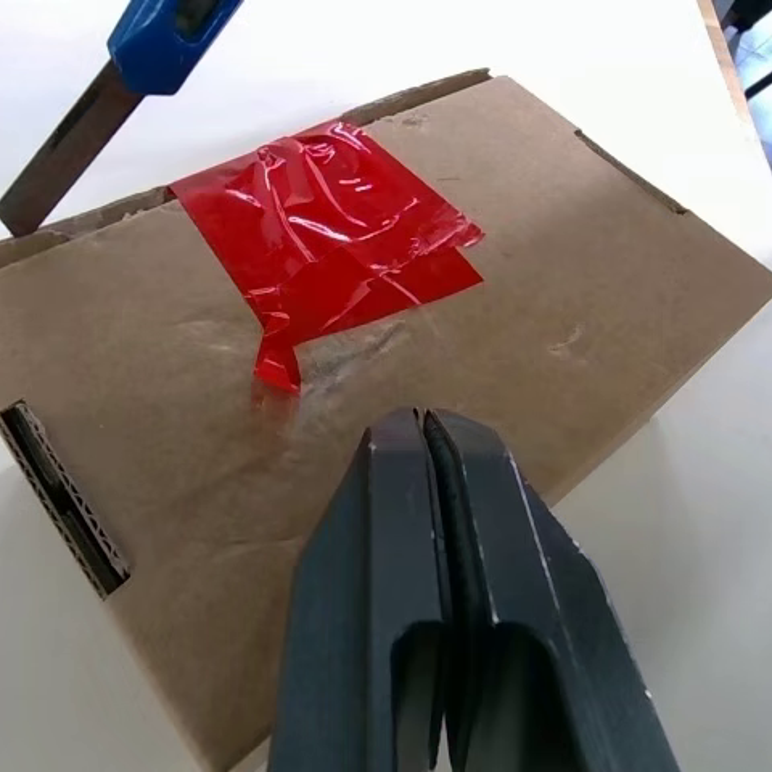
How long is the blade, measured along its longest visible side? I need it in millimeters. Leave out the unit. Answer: 38
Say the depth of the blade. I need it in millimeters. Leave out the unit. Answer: 123
